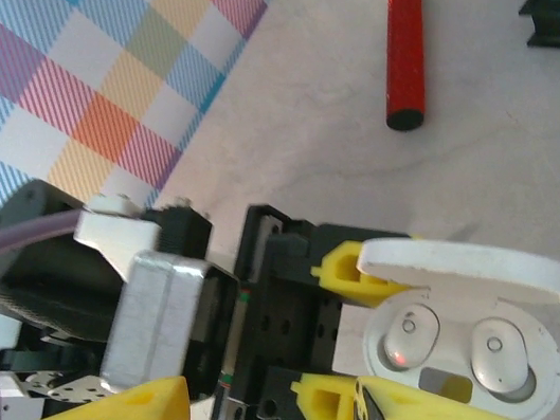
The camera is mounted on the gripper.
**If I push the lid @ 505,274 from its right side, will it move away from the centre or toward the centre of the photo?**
toward the centre

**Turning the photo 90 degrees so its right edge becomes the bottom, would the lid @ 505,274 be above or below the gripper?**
below

